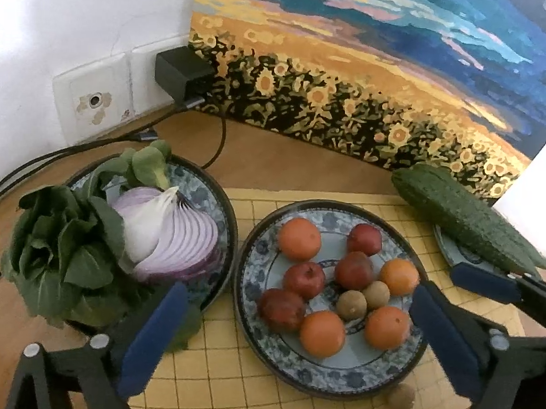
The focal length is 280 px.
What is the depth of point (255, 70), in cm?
28.9
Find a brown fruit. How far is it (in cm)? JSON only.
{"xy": [280, 308], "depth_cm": 17.0}
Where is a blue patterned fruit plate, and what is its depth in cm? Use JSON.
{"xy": [201, 190], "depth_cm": 23.7}
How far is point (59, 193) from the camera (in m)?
0.123
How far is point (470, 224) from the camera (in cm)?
26.5
